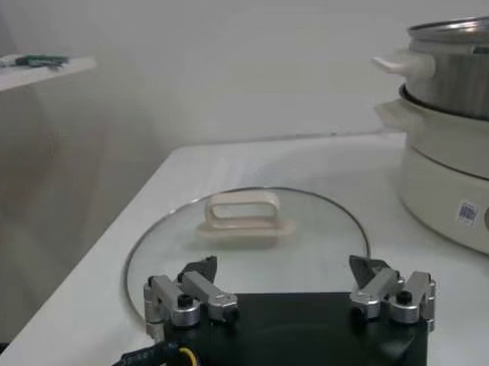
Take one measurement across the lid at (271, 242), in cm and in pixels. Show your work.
Real span ≈ 28.9 cm
Edges: (127, 261), (363, 230)
Span in pixels = √((363 − 127)² + (261 − 230)²) = 238 px
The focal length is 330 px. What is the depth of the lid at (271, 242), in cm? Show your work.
Depth = focal length × real span ÷ span in pixels = 330 × 28.9 ÷ 238 = 40.1 cm
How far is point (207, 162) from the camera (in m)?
0.663
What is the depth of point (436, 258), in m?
0.353
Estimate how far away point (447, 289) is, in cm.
31.4
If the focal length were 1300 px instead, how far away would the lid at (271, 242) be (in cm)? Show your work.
Depth = focal length × real span ÷ span in pixels = 1300 × 28.9 ÷ 238 = 157.9 cm
